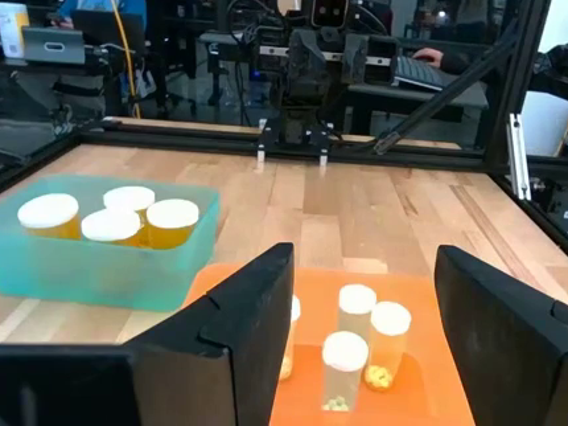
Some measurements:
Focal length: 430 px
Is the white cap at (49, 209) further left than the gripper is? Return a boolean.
True

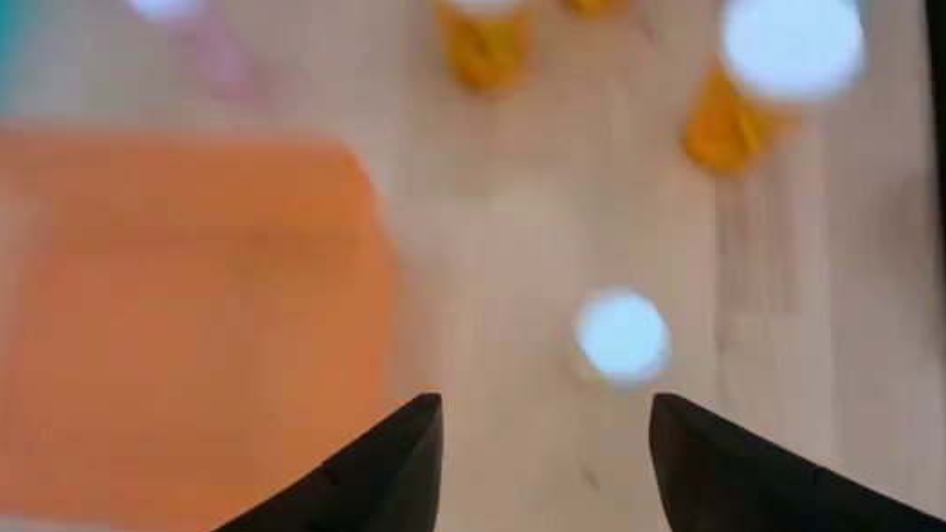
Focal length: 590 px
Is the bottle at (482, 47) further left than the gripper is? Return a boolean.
True

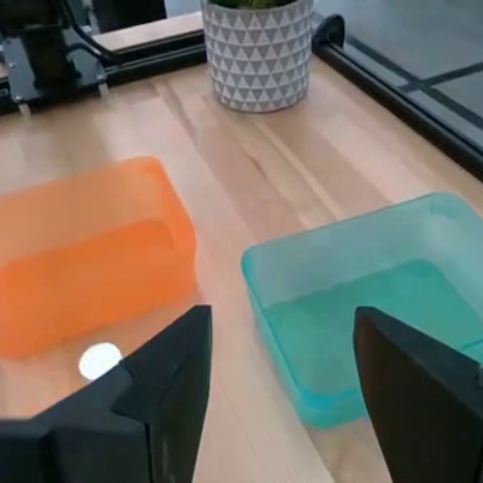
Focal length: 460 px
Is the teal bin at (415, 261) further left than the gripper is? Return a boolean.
False

